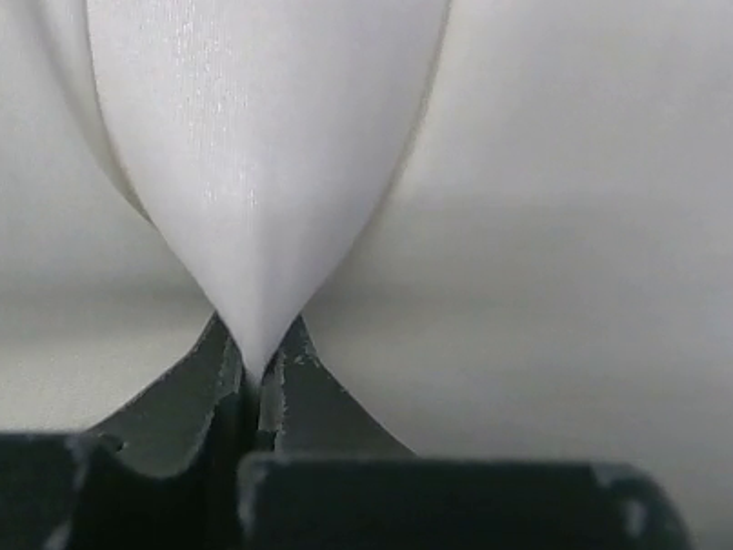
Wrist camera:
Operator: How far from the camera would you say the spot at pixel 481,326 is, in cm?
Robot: Somewhere near 19.3cm.
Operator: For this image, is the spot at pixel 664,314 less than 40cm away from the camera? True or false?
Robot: true
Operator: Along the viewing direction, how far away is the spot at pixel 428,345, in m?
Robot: The depth is 0.192m.
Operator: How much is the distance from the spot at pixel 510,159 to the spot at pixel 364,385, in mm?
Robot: approx 70mm
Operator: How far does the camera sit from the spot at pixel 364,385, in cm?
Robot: 19.3cm from the camera.
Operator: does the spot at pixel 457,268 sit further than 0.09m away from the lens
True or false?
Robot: true
